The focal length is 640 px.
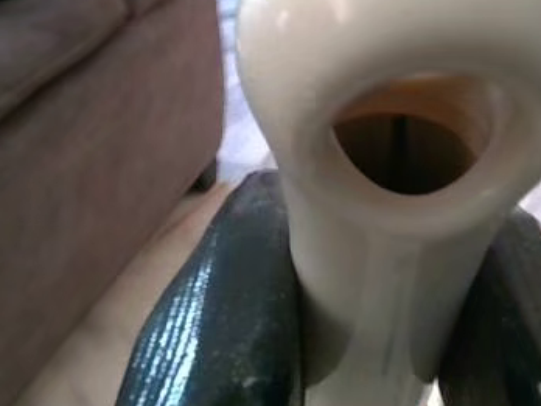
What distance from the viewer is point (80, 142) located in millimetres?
917

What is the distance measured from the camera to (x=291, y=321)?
0.228 feet

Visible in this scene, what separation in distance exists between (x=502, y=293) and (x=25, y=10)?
924 mm

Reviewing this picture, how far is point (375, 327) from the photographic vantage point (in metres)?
0.070

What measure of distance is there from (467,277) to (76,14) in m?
0.918

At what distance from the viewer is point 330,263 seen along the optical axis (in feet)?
0.214

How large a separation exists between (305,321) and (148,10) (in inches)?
40.01

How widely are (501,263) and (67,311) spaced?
3.269ft

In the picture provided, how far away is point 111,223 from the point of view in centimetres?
103.3

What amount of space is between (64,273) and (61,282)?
0.014m

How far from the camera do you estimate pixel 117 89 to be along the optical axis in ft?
3.142

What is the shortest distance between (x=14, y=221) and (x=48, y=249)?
72mm

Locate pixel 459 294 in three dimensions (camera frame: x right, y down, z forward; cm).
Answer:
(2.1, 1.0, 7.0)

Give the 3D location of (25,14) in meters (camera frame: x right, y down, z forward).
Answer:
(-0.332, -0.256, 0.868)

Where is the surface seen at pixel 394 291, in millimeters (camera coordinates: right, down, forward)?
(13, 9, 65)

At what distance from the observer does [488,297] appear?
0.240 feet

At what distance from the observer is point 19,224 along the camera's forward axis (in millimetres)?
872

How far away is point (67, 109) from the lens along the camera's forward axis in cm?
89.2
